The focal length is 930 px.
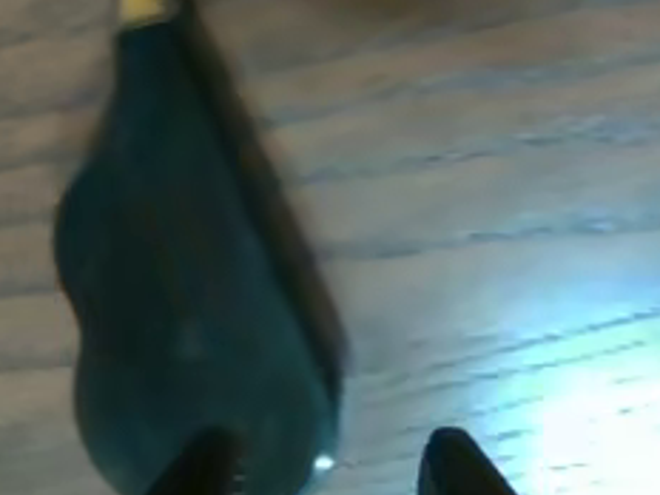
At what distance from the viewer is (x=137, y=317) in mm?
153

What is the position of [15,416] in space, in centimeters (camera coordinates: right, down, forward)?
(-6.1, 3.3, 18.3)

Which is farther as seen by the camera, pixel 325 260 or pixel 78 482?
pixel 78 482

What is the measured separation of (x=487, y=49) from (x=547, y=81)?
11mm

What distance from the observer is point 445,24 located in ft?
0.482

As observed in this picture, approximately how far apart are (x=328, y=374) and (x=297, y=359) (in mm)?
19

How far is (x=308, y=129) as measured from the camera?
15.6 centimetres

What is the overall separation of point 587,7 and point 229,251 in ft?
0.226

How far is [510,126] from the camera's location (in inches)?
5.94

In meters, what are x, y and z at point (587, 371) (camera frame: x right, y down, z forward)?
(0.044, 0.021, 0.163)

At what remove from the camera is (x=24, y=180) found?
0.547 feet

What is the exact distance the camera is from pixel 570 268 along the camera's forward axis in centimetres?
15.7

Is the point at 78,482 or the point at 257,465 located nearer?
the point at 257,465

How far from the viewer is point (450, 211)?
0.515 feet

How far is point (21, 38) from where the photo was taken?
0.158m

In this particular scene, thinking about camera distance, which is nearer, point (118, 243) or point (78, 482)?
point (118, 243)

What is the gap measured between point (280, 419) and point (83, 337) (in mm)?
36

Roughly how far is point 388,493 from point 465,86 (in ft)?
0.252

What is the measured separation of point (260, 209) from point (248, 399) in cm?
3.2

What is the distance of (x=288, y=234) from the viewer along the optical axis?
163 millimetres

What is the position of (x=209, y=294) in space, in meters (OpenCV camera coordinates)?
(-0.020, 0.007, 0.150)
